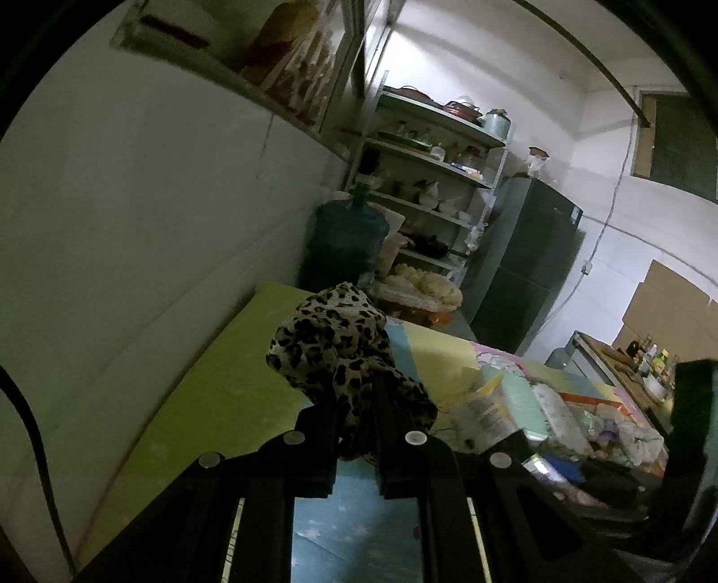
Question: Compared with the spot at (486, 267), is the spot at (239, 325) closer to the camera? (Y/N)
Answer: Y

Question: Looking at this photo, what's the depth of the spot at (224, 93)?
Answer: Approximately 0.147m

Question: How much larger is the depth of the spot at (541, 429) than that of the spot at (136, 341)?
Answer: Approximately 0.042m

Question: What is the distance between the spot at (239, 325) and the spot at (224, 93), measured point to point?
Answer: Approximately 0.260m

